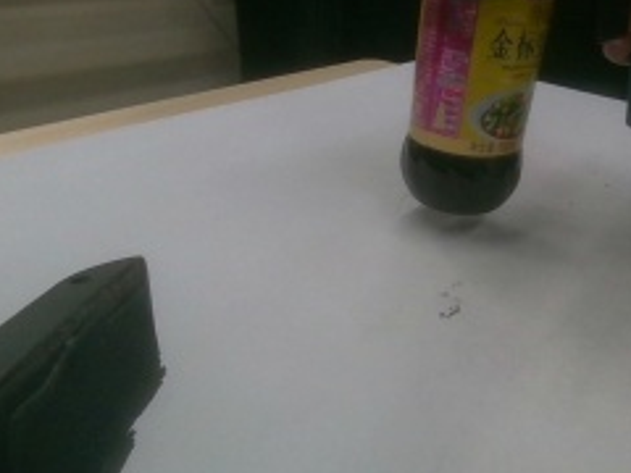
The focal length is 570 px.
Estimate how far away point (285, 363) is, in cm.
22.5
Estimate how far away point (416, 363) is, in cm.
22.9
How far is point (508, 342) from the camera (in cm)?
24.4
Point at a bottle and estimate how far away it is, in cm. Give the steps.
Location: (479, 32)
Edges: (415, 63), (535, 78)
Apparent span = √((535 − 415)² + (78 − 63)²) = 121 px
Actual span ≈ 5.8 cm
Depth = focal length × actual span / apparent span = 570 × 5.8 / 121 = 27.3 cm
